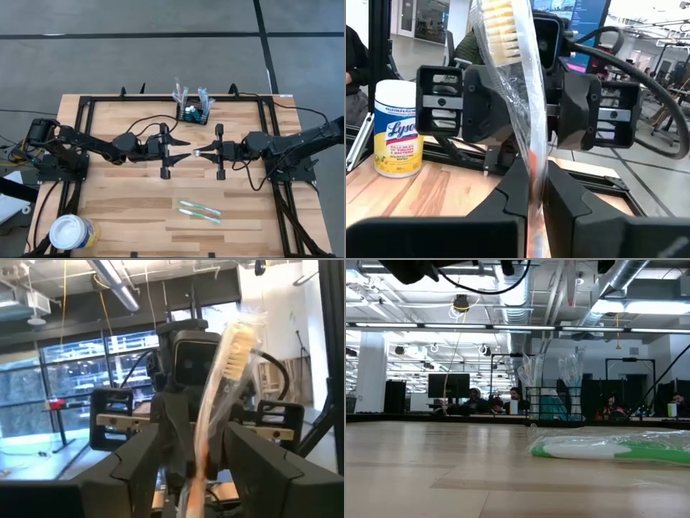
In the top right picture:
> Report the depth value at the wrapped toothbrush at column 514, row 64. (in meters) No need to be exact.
0.10 m
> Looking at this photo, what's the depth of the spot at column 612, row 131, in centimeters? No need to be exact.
21 cm
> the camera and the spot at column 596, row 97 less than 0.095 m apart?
no
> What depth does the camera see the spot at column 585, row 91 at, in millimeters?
172 mm
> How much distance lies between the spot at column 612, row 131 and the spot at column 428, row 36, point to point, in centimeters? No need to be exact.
572 cm
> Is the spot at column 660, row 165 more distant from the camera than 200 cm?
yes
